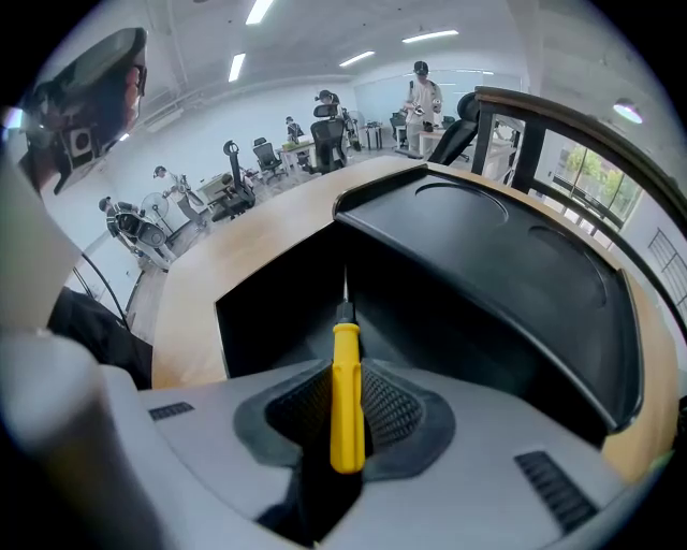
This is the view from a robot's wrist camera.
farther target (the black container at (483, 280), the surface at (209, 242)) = The surface at (209, 242)
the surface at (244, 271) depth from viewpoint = 8.7 in
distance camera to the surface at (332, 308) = 6.0 in
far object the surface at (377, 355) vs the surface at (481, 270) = The surface at (377, 355)
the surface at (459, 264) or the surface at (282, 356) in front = The surface at (459, 264)
